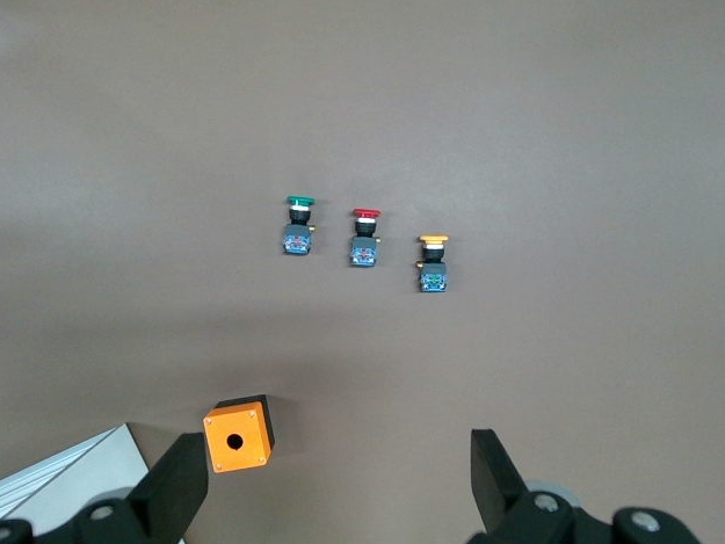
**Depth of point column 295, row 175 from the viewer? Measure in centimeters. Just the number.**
63.1

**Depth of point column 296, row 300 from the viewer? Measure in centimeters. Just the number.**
64.5

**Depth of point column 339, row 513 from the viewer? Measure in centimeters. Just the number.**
67.0

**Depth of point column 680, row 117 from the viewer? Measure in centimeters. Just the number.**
61.9

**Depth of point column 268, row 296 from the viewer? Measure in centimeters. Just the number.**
64.5

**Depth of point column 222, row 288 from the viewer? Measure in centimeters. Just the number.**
64.5

